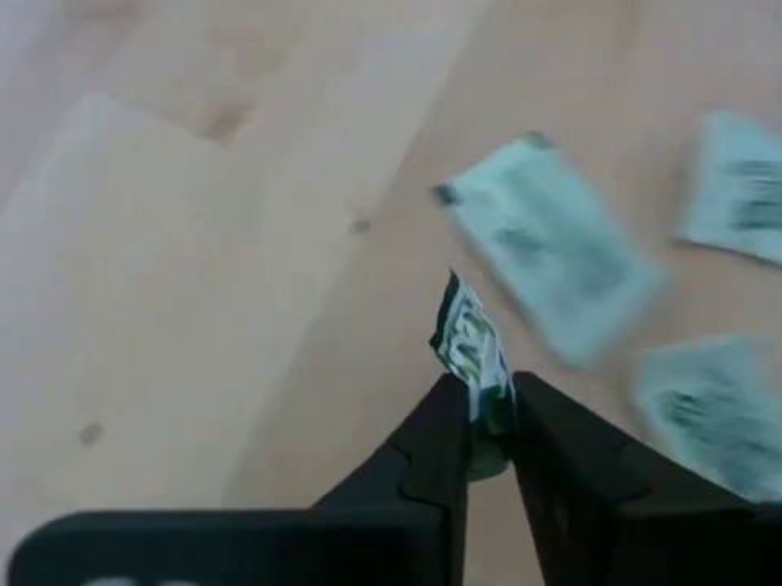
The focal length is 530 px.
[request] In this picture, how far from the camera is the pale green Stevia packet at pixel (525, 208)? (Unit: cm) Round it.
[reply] 15 cm
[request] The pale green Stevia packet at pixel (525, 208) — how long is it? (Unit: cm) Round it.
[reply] 6 cm
